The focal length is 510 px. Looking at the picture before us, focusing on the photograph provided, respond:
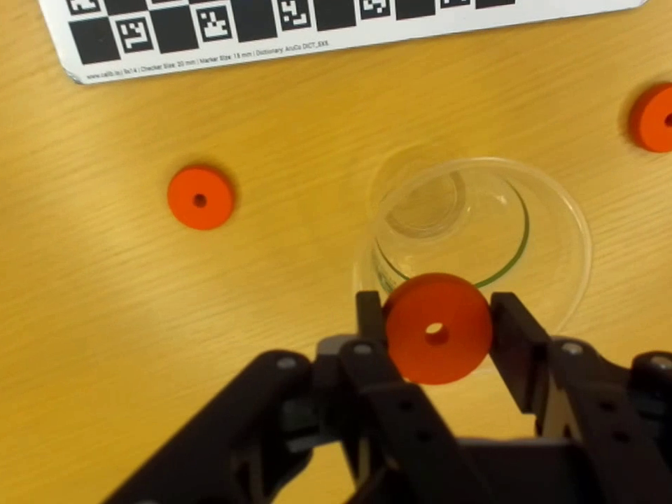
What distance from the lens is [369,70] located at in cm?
27.3

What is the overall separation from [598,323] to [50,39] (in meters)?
0.363

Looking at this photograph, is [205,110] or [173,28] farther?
[205,110]

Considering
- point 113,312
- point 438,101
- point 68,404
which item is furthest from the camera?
point 68,404

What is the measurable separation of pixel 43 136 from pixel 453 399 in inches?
11.96

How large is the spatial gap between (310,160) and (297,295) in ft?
0.286

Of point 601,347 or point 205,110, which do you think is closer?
point 205,110

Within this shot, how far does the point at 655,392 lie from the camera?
0.370 ft

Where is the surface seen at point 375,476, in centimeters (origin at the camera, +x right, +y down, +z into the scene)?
(0.7, 3.9, 8.9)

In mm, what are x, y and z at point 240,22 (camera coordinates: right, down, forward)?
(-47, -114, 256)

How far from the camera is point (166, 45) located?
0.259 m

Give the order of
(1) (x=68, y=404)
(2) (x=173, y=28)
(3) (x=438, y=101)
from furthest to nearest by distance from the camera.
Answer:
(1) (x=68, y=404)
(3) (x=438, y=101)
(2) (x=173, y=28)

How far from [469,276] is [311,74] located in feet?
0.505

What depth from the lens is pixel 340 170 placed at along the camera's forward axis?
29.4cm

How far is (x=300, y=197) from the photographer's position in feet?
0.984

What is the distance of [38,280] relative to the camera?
317 mm

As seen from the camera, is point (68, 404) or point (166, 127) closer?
point (166, 127)

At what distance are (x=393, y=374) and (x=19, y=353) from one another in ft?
1.033

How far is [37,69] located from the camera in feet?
0.885

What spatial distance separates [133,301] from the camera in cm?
32.4

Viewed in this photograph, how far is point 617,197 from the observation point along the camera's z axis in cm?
30.3

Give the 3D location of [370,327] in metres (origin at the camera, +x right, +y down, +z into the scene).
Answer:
(0.010, 0.021, 0.140)

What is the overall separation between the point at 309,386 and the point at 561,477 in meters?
0.055
